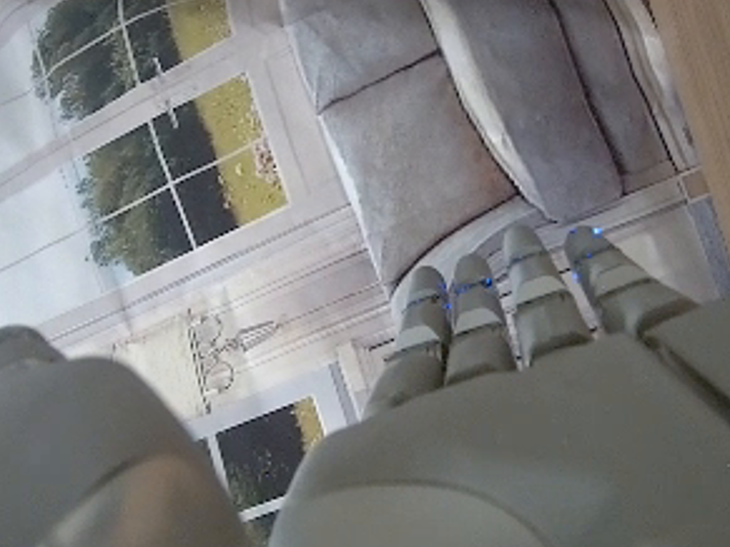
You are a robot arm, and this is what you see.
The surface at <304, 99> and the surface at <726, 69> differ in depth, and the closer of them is the surface at <726, 69>.
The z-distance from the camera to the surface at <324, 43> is 60.9 centimeters.
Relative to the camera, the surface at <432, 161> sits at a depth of 58.2 centimeters.
